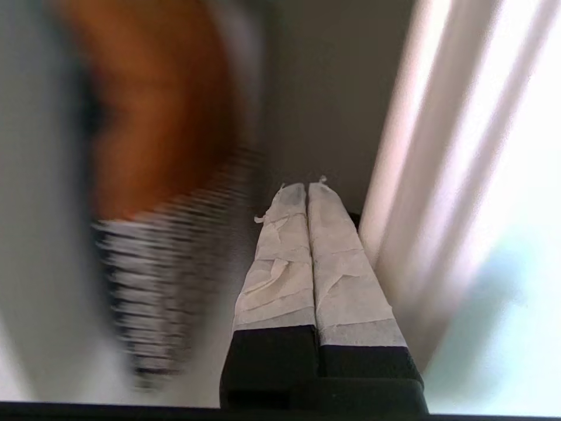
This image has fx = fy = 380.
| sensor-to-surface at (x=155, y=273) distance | 11.2 inches. |
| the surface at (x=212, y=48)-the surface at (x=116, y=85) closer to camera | The surface at (x=116, y=85). |
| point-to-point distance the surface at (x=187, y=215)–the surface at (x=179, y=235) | 0.7 inches. |
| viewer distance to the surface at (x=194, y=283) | 13.1 inches. |
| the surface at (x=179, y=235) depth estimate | 11.2 inches. |
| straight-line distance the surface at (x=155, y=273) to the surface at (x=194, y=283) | 2.2 inches. |
